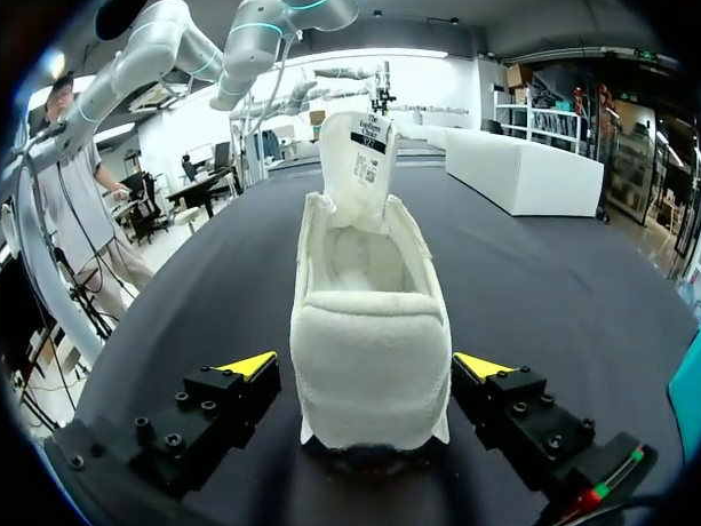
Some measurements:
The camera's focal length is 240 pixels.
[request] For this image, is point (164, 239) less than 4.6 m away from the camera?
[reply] yes
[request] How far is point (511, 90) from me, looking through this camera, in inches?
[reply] 115.3
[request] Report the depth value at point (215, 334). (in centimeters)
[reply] 21.0
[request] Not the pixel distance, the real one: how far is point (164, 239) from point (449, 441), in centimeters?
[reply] 412.2
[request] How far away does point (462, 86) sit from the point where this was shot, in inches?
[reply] 130.8
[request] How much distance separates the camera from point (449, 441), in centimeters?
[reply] 10.8
